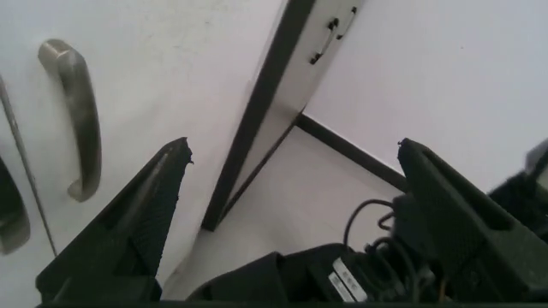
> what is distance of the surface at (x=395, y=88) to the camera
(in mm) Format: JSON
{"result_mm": 856}
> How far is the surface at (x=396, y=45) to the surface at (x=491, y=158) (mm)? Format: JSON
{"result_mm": 474}
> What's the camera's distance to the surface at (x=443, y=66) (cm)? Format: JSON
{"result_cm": 76}
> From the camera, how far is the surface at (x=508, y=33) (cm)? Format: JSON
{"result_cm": 70}
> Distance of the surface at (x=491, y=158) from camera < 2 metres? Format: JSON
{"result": true}
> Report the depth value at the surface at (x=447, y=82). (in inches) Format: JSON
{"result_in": 31}
